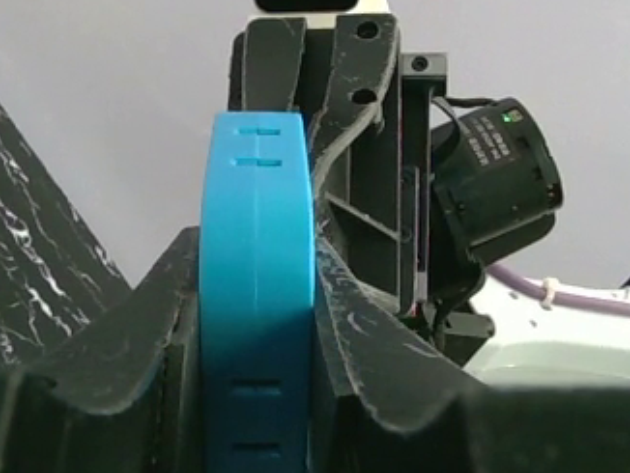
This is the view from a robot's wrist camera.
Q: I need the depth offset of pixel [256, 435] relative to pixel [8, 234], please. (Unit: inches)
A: about -20.8 in
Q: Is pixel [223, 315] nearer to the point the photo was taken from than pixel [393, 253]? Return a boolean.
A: true
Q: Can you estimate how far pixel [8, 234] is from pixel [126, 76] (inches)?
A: about 9.0 in
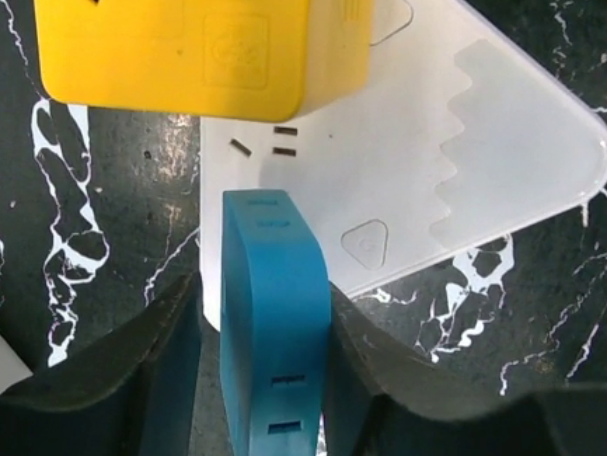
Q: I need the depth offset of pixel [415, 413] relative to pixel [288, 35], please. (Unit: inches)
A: about -1.4 in
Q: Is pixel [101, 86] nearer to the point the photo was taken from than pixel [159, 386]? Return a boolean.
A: false
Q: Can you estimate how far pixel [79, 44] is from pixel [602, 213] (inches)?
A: about 7.1 in
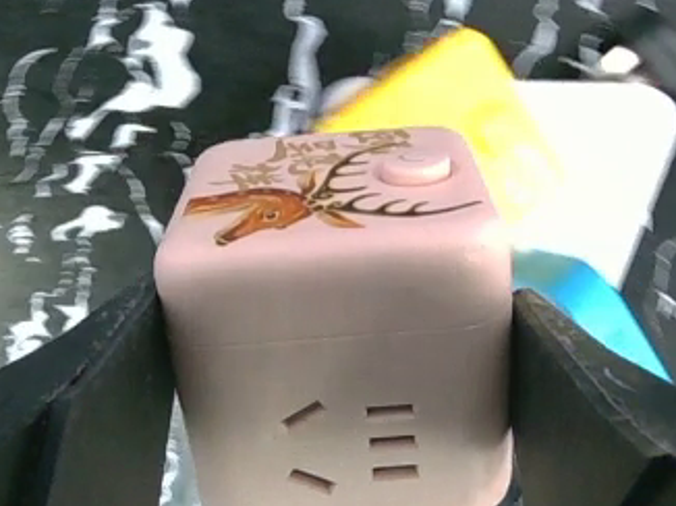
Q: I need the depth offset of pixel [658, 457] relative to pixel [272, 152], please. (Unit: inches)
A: about -3.1 in
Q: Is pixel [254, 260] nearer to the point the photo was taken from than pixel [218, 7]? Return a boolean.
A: true
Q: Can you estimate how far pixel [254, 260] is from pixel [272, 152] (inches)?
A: about 1.4 in
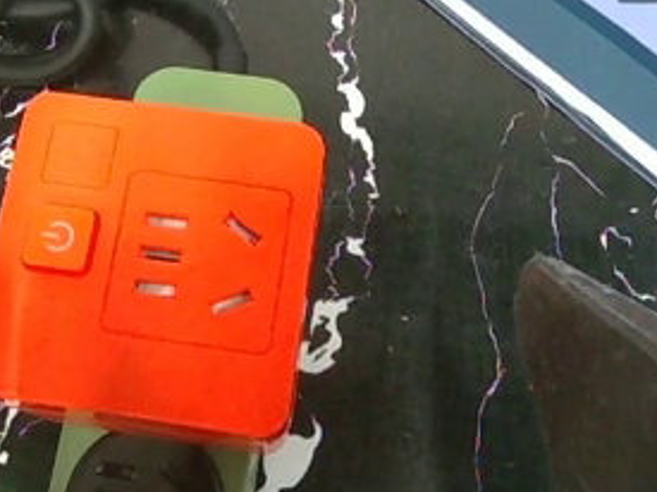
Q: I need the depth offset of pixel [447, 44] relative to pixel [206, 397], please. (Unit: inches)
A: about 4.7 in
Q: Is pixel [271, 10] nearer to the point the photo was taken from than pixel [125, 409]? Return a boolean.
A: false
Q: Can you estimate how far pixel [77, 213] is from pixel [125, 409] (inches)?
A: about 1.4 in
